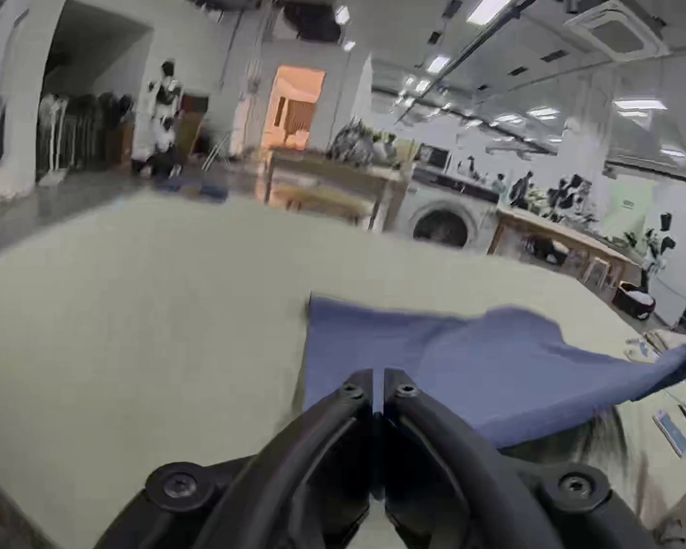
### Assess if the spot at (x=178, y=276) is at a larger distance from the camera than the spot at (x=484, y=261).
no

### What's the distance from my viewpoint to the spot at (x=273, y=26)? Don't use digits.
four hundred fifty-three centimetres

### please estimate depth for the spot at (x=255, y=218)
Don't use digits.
eighty-seven centimetres

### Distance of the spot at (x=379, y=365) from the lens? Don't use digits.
thirty-seven centimetres

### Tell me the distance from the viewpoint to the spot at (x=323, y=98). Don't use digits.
five hundred forty-six centimetres

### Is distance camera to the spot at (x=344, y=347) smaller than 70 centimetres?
yes

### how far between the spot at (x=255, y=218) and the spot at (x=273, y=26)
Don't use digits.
six hundred sixty-eight centimetres

